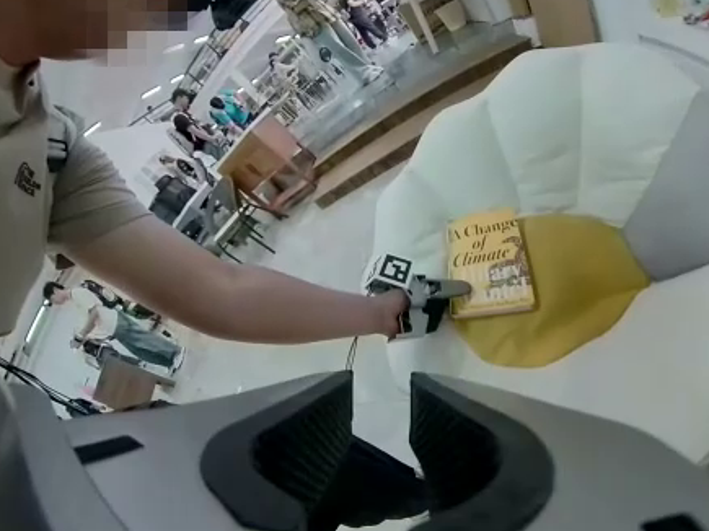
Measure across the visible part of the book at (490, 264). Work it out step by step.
Actual span ≈ 16.6 cm
Edge pixels: (448, 269), (527, 260)
Apparent span = √((527 - 448)² + (269 - 260)²) = 80 px
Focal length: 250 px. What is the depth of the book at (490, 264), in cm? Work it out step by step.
Depth = focal length × actual span / apparent span = 250 × 16.6 / 80 = 51.9 cm
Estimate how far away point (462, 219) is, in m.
0.584
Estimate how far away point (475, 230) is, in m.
0.547
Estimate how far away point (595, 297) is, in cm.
36.0
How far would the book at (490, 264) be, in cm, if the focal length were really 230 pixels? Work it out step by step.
Depth = focal length × actual span / apparent span = 230 × 16.6 / 80 = 47.7 cm
